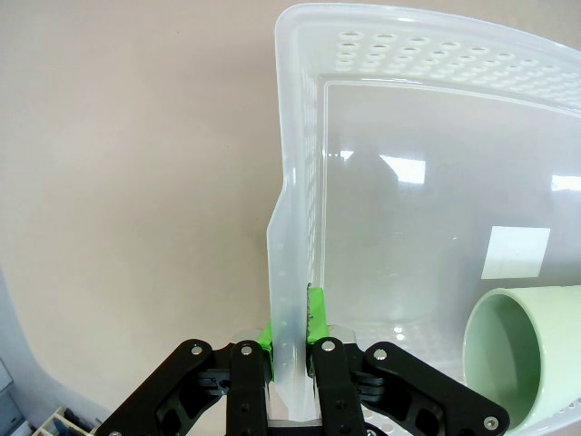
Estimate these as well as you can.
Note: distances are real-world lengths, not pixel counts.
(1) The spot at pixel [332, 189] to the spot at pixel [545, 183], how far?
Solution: roughly 15.6cm
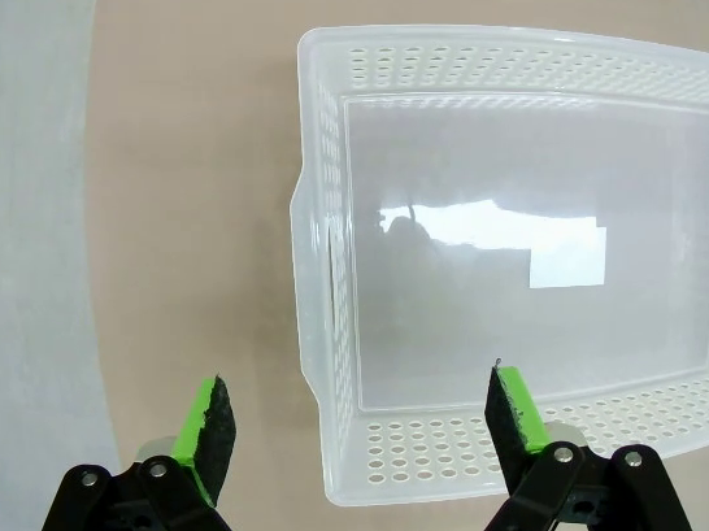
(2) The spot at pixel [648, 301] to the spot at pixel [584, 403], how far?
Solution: roughly 7.9cm
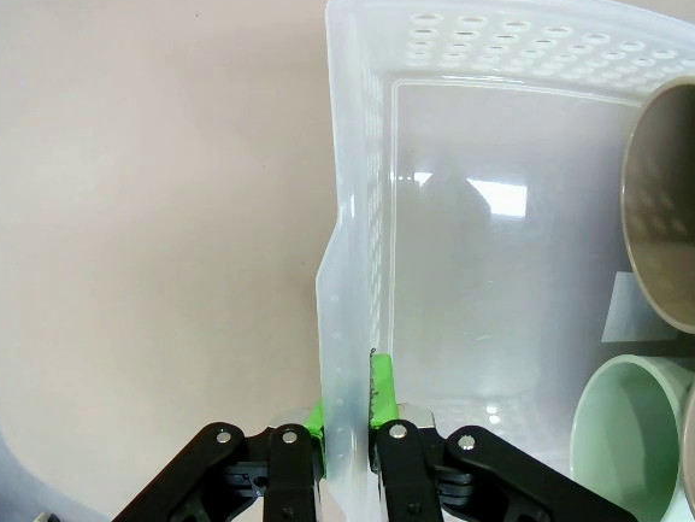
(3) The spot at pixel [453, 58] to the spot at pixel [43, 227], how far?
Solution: roughly 29.1cm
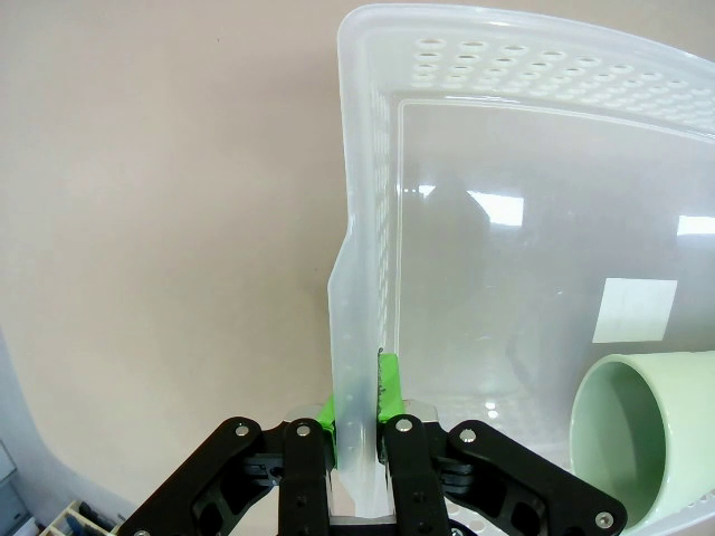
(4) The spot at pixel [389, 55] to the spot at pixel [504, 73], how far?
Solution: roughly 4.9cm
